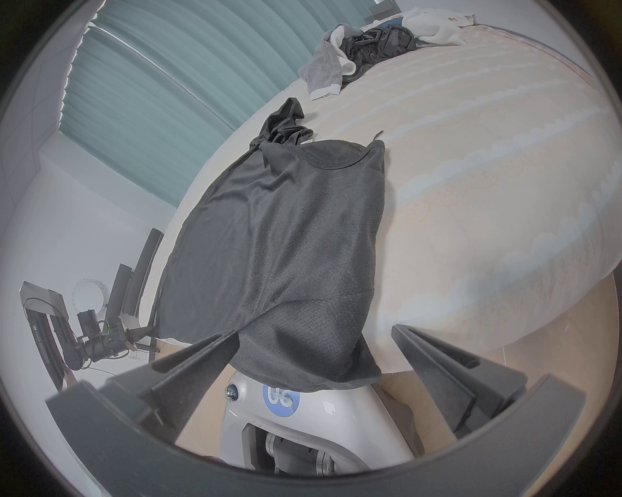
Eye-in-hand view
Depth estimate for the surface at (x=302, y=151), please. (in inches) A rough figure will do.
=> 7
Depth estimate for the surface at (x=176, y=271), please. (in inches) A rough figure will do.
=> 14
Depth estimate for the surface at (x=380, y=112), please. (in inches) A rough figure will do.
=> 7
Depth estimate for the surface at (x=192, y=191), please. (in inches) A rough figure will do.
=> 34
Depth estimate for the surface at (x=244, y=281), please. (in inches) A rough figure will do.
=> 7
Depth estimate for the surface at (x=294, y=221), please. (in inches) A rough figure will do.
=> 6
